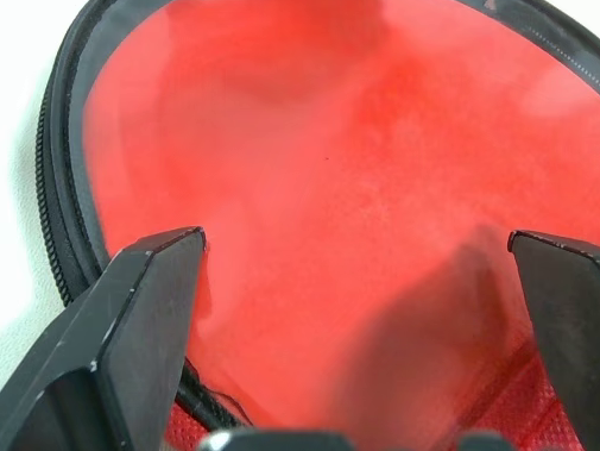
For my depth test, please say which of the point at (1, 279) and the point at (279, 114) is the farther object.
point at (279, 114)
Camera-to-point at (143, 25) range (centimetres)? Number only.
13.6
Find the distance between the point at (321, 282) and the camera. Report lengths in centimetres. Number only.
10.8
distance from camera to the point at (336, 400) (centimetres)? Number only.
9.6
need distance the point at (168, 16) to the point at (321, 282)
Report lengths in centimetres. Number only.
9.5
